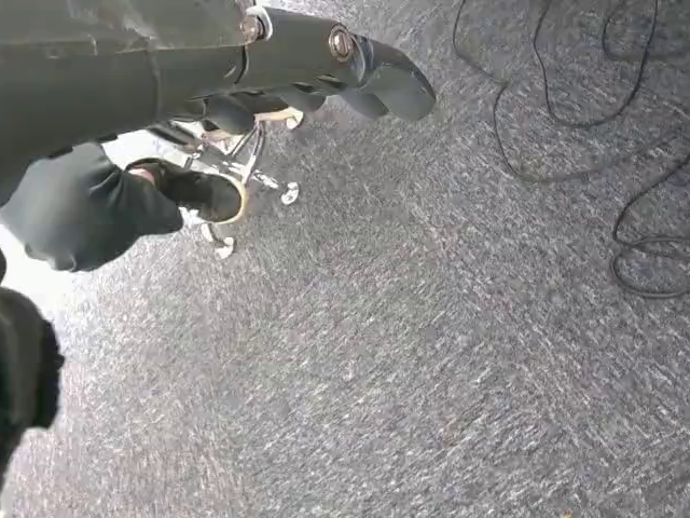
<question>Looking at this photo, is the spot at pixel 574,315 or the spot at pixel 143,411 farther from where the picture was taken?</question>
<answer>The spot at pixel 143,411.</answer>
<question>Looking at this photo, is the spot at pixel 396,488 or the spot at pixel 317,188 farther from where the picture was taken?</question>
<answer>The spot at pixel 317,188.</answer>
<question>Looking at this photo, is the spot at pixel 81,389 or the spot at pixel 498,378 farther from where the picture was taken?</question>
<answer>The spot at pixel 81,389.</answer>
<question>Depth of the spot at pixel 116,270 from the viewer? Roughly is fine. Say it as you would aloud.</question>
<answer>One thousand three hundred ninety-seven millimetres.</answer>
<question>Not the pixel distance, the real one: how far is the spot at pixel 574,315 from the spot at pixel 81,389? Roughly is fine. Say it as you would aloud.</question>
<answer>One thousand three hundred two millimetres.</answer>
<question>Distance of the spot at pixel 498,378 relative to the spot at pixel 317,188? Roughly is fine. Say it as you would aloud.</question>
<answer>Five hundred thirty-two millimetres.</answer>
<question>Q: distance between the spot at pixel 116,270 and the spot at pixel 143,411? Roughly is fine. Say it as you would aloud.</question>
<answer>Five hundred fourteen millimetres.</answer>
